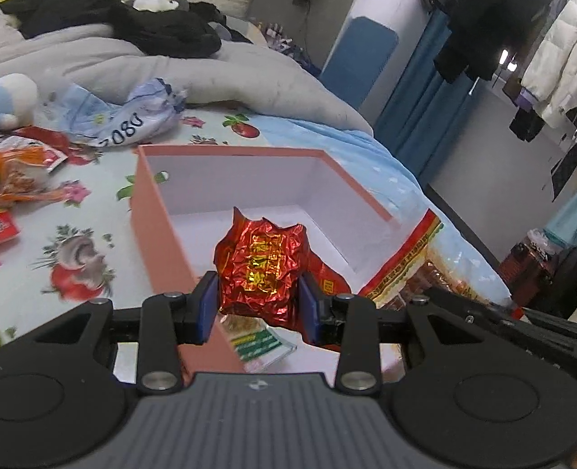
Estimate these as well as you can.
Of the point at <495, 93> and the point at <425, 79>, the more remote from the camera is the point at <425, 79>.
In this image, the depth of the point at <279, 178> is roughly 53.7cm.
From the point at <279, 178> to the point at <495, 93> it is 202.0cm.
The point at <325, 255> is at a depth of 53.4cm.
